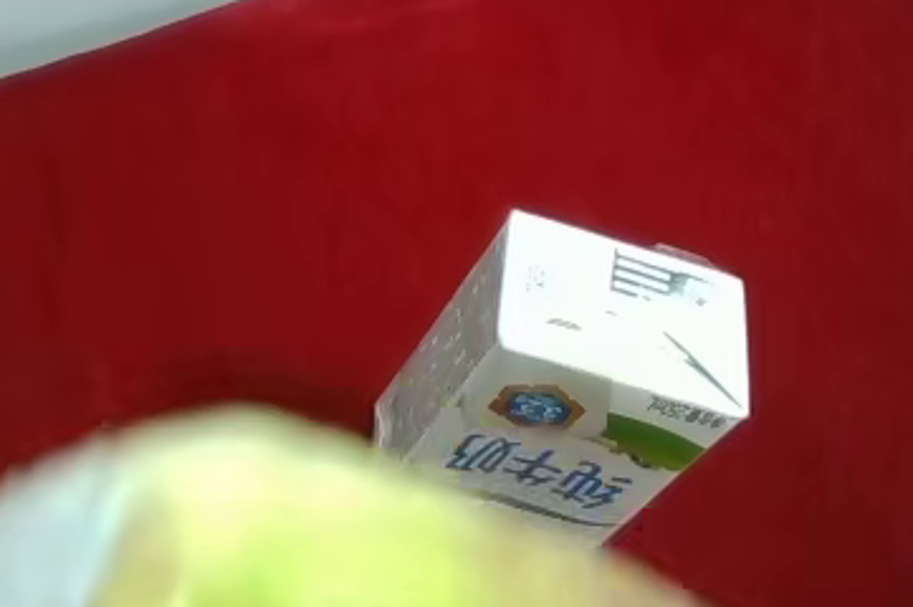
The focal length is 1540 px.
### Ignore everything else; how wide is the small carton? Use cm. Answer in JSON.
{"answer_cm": 7.9}

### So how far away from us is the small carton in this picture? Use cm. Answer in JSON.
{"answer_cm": 36.2}

